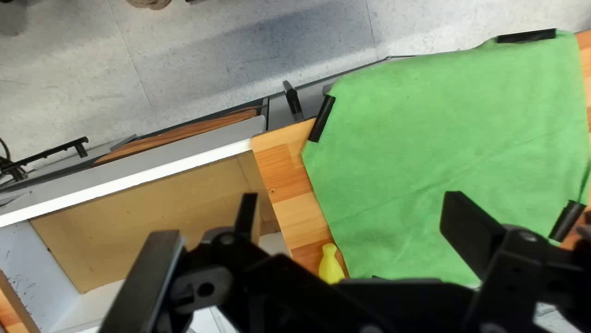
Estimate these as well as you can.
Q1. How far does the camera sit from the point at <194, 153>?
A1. 392 mm

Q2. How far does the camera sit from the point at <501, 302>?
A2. 76 mm

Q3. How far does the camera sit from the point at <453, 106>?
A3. 334 mm

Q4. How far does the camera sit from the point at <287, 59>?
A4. 881 mm

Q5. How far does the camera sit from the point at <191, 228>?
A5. 489 mm

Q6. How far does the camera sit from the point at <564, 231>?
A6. 357 mm

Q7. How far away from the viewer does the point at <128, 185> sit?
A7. 384 mm

